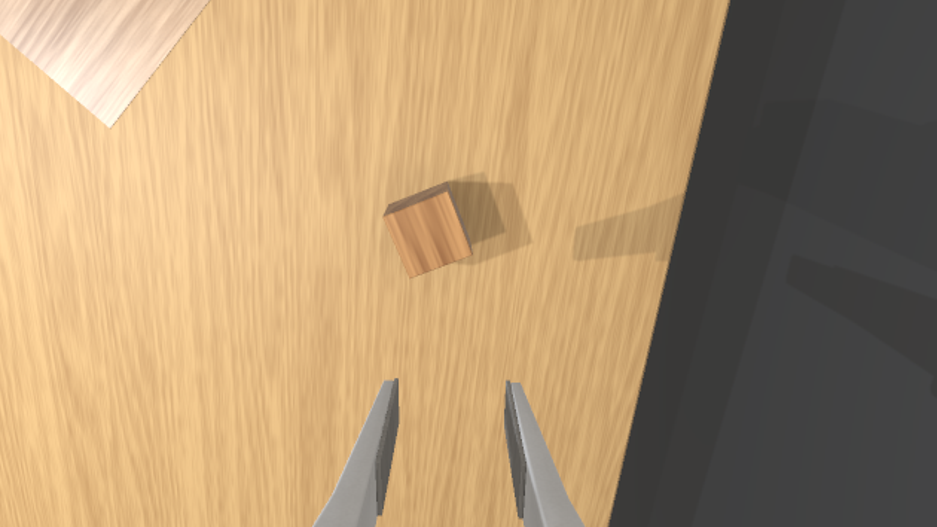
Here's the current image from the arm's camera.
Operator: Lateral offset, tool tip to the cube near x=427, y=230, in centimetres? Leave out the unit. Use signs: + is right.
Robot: -1.3
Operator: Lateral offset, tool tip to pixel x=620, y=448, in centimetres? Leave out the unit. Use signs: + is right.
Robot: +10.7
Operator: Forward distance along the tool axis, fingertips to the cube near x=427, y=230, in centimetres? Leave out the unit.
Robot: 10.5
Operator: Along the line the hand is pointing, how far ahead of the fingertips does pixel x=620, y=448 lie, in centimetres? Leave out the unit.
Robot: 14.5
